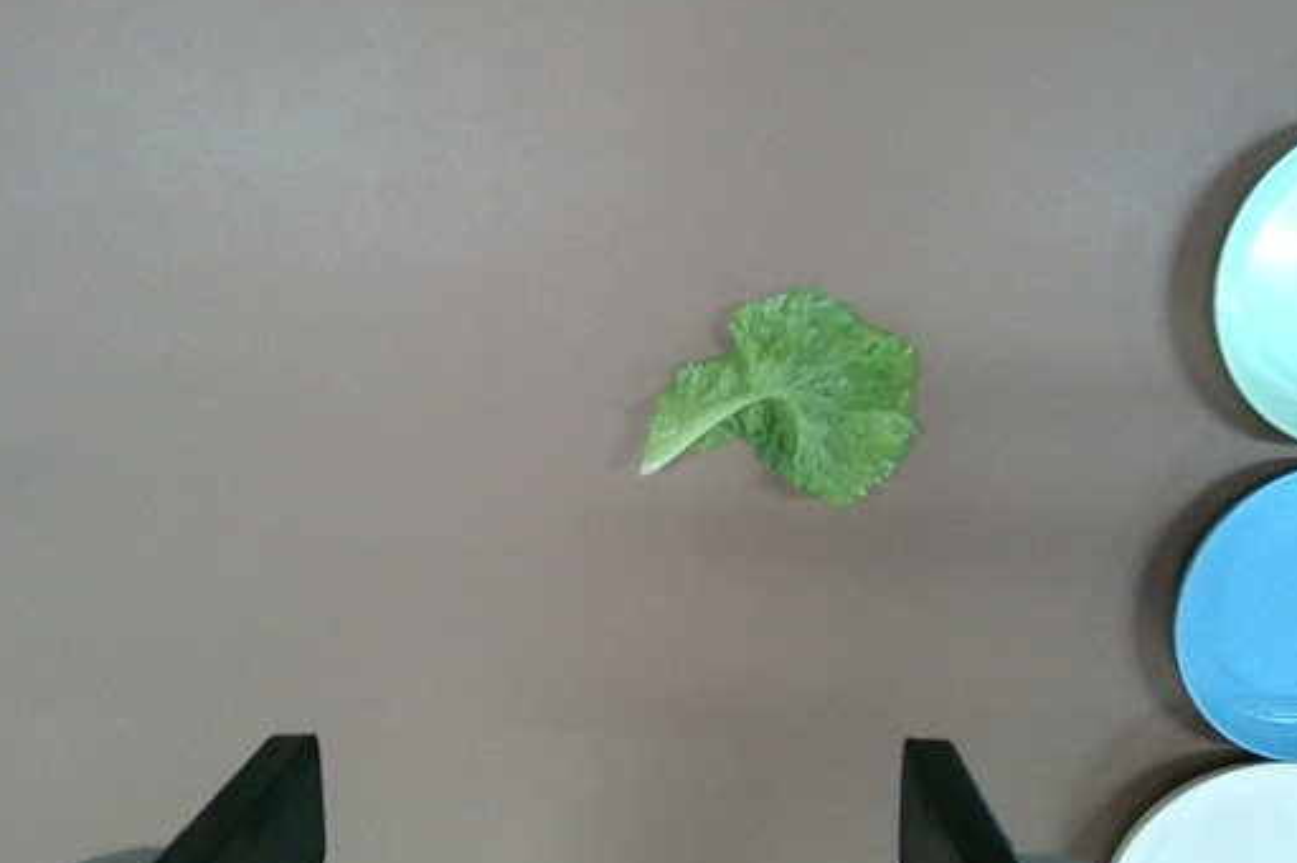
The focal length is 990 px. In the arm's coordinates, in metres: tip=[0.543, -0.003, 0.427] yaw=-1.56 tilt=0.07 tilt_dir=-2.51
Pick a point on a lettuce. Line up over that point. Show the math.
Lettuce: at (813, 387)
Going straight down, the gripper lands at: (627, 425)
Offset right in the image: about 0.109 m
Offset up in the image: about 0.022 m
Image right, in the arm's axes = (cos(yaw), sin(yaw)) = (cos(-1.56), sin(-1.56)) = (0.011, -1.000)
Image up, in the arm's axes = (-sin(yaw), cos(yaw)) = (1.000, 0.011)
Move = offset right * image right + offset up * image up = 0.109 * (0.011, -1.000) + 0.022 * (1.000, 0.011) = (0.023, -0.109) m
Target = tip + move = (0.543, -0.003) + (0.023, -0.109) = (0.566, -0.112) m
Length of the move = sqrt(0.023^2 + (-0.109)^2) = 0.111 m
Lined up to begin with (within 0.02 m)? 0.111 >= 0.02, so no
